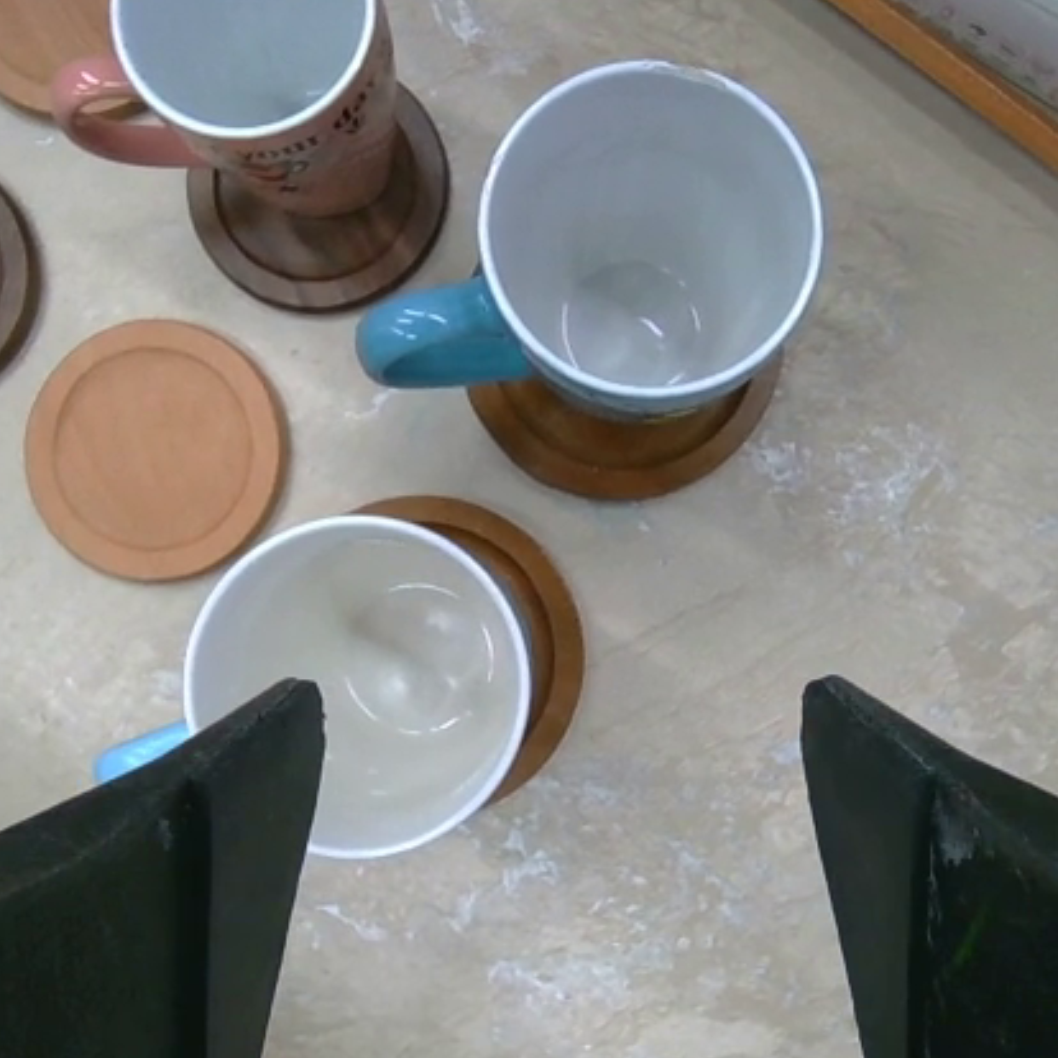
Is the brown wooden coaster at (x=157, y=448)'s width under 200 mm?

yes

